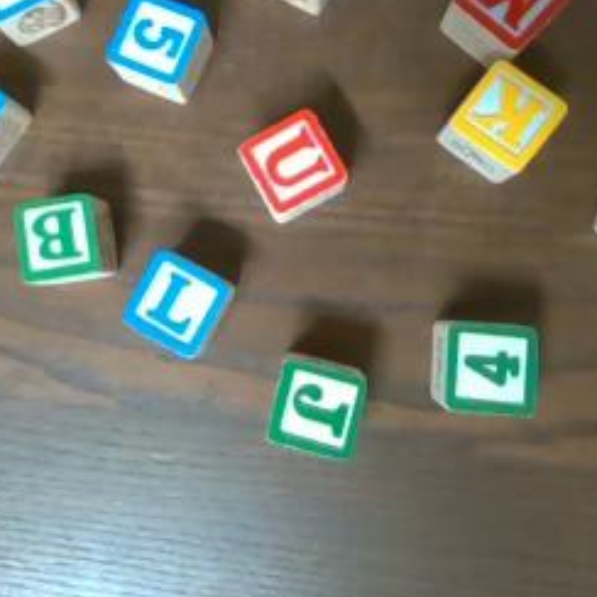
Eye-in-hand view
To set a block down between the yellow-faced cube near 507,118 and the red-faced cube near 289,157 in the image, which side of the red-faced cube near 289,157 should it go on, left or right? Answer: right
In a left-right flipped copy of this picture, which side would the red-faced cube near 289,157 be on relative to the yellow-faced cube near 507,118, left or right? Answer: right
